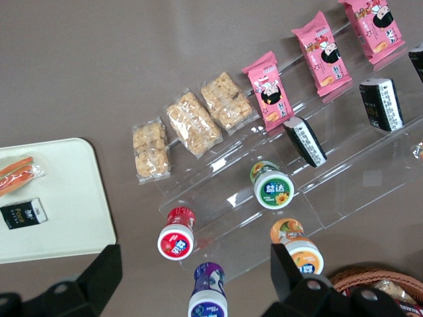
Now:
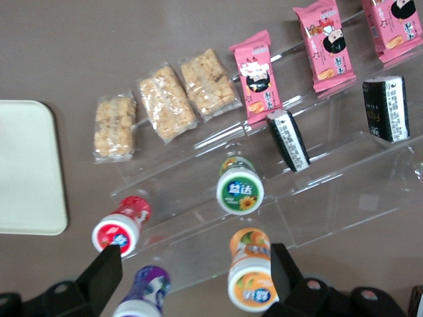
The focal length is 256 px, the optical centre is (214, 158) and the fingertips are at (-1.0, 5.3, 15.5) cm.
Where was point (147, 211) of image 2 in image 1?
[192, 217]
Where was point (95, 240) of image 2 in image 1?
[160, 248]
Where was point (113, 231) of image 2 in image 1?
[174, 238]
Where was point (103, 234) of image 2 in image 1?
[166, 242]
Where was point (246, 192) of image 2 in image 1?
[280, 189]
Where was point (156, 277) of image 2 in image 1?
[214, 270]
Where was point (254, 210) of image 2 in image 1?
[287, 203]
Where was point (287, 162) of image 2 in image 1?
[307, 160]
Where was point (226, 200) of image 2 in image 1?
[264, 199]
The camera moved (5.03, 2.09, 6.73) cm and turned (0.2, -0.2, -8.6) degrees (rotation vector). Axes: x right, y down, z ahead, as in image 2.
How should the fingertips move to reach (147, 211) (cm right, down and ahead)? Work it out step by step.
Match in image 1: (192, 217)
Lens distortion: small
Without the rotation = (192, 217) rotated by (-0.2, 0.2, 8.6) degrees = (184, 214)
Parallax in x = 184 − 147 = 37 px
Pixels from centre = 184 − 214 = -30 px
Depth = (focal length × move right − pixels from centre × move ahead) / parallax = (256 × 5.03 − (-30) × 6.73) / 37 = (1287.68 − (-201.9)) / 37 = 1489.58 / 37 = 40.3 cm
Right of the camera ≈ -10.7 cm
Down from the camera ≈ 8.3 cm
Offset = (right, down, depth) − fingertips = (-10.7, 8.3, 40.3) − (-1.0, 5.3, 15.5) = (-9.7, 3.0, 24.8) cm
Would the fingertips close on that exact spot? no
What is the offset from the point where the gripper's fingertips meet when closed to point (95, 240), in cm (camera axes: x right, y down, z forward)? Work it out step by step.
Match in image 1: (160, 248)
Lens distortion: small
Without the rotation = (160, 248) rotated by (-0.2, 0.2, 8.6) degrees = (148, 240)
Parallax in x = 148 − 95 = 53 px
Pixels from centre = 148 − 214 = -66 px
Depth = (focal length × move right − pixels from centre × move ahead) / parallax = (256 × 5.03 − (-66) × 6.73) / 53 = (1287.68 − (-444.18)) / 53 = 1731.86 / 53 = 32.7 cm
Right of the camera ≈ -15.3 cm
Down from the camera ≈ 10.5 cm
Offset = (right, down, depth) − fingertips = (-15.3, 10.5, 32.7) − (-1.0, 5.3, 15.5) = (-14.3, 5.2, 17.2) cm
Would the fingertips close on that exact spot? no
